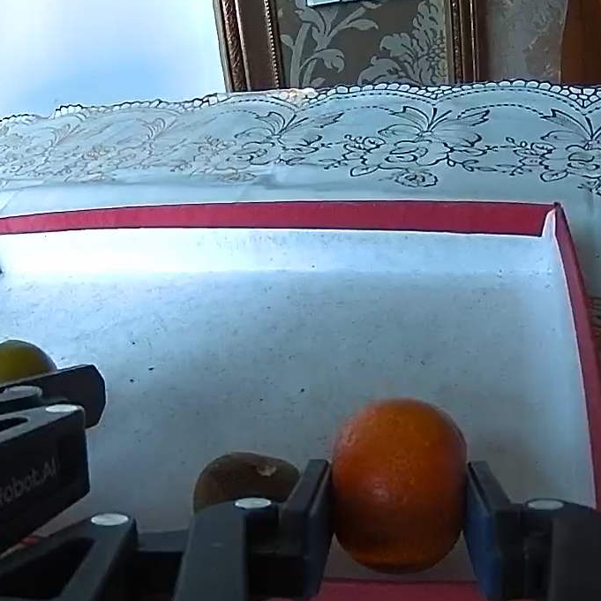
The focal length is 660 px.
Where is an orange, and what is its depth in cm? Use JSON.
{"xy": [398, 454], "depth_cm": 12.9}
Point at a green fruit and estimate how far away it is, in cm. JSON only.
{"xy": [6, 363], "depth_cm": 16.5}
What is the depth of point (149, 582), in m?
0.084
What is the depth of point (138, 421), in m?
0.229
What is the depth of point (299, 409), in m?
0.229
